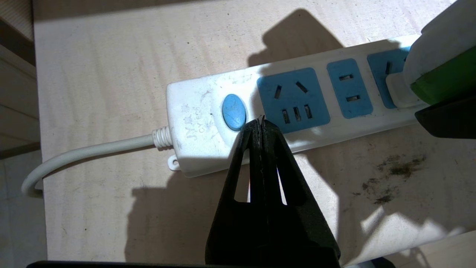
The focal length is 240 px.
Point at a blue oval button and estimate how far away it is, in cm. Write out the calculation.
Pixel: (234, 112)
Edge pixels: (231, 93), (236, 131)
Apparent span = √((236 - 231)² + (131 - 93)²) = 38 px
True span ≈ 2.3 cm
Depth = focal length · true span / apparent span = 240 · 2.3 / 38 = 14.5 cm
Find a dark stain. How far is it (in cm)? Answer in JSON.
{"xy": [394, 171], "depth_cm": 17.0}
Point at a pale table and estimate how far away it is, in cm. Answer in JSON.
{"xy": [112, 75], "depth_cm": 17.4}
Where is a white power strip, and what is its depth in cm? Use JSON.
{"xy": [201, 123], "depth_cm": 14.3}
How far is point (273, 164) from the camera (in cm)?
9.7
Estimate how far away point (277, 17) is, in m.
0.197
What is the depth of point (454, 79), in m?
0.093
